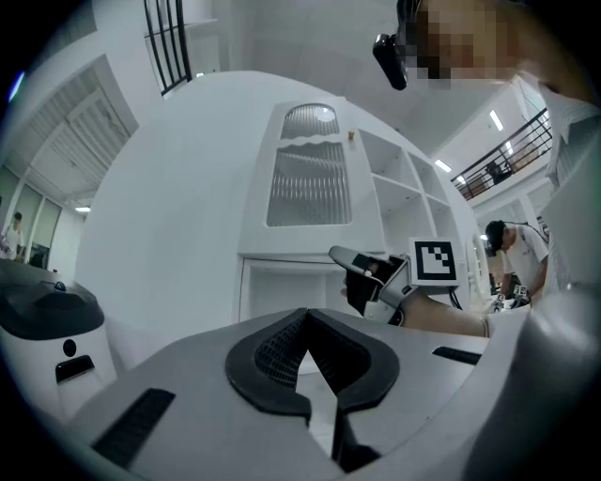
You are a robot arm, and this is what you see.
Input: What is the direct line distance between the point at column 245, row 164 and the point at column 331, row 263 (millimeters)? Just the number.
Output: 640
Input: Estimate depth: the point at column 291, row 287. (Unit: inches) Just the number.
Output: 20.0
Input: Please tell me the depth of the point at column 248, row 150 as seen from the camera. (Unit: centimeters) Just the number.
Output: 66.7
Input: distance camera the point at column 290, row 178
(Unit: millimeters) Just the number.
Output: 361
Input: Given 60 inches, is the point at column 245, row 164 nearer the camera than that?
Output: yes
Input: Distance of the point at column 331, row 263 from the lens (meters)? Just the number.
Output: 0.335
